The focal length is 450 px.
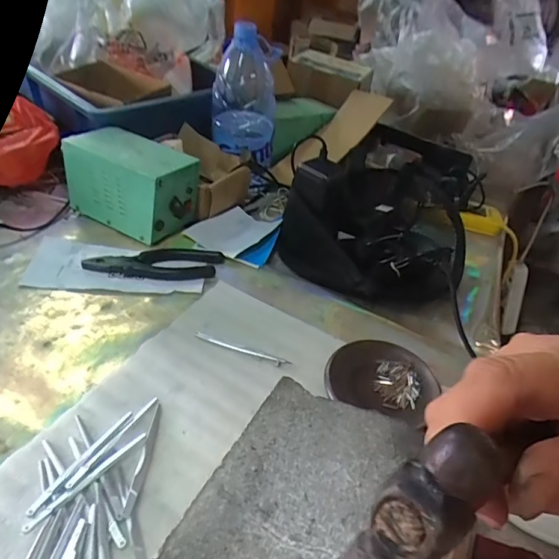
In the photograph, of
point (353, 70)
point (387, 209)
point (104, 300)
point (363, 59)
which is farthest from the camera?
point (363, 59)

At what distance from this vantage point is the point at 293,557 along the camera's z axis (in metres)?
0.282

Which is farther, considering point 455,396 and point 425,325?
point 425,325

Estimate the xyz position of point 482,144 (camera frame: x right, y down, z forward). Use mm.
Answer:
(375, -248, 830)

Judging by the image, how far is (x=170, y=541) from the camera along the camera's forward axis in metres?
0.280

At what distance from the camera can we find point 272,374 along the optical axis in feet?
1.508

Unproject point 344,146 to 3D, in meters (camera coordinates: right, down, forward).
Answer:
(0.135, -0.276, 0.937)

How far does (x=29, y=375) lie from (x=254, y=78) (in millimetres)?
521

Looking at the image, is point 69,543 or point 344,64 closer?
point 69,543

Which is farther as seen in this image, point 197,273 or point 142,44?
point 142,44

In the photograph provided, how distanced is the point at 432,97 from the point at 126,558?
95.5 cm

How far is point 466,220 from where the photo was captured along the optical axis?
750mm

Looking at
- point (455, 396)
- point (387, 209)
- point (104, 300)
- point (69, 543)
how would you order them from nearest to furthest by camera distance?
point (455, 396), point (69, 543), point (104, 300), point (387, 209)

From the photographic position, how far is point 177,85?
32.26 inches

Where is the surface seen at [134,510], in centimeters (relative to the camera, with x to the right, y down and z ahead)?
(-10.9, 17.4, 34.0)

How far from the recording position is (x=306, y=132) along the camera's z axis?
0.915 m

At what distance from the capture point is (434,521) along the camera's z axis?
0.109m

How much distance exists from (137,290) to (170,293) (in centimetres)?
4.0

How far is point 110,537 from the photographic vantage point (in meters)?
0.325

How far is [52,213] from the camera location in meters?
0.653

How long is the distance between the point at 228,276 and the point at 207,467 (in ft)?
0.838

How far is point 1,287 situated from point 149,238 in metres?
0.181
